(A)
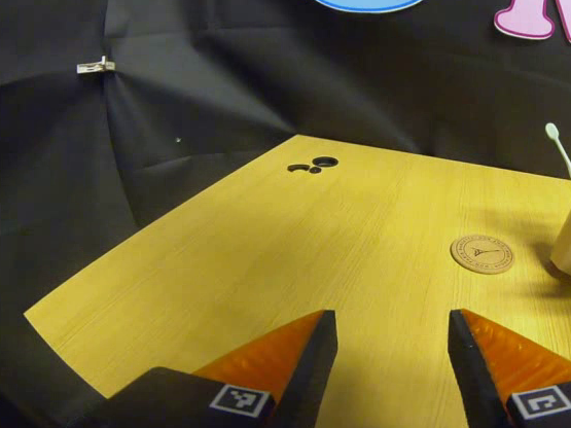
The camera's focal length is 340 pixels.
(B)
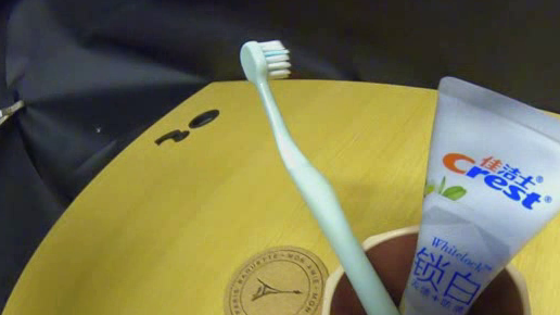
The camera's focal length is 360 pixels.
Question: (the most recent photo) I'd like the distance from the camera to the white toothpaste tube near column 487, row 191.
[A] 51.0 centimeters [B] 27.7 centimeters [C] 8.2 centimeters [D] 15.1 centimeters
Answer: C

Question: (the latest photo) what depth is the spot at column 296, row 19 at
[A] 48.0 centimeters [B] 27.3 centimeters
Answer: A

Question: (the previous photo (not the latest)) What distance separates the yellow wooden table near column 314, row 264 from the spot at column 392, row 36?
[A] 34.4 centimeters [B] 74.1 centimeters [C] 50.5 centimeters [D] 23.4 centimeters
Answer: C

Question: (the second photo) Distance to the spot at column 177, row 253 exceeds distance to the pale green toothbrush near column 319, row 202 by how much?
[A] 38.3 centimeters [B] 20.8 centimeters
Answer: B

